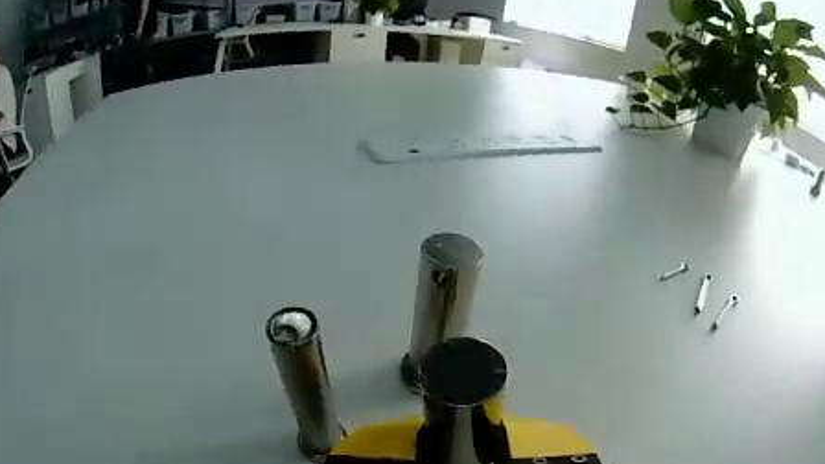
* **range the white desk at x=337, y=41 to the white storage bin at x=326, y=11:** 2562 mm
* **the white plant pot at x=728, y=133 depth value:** 610 mm
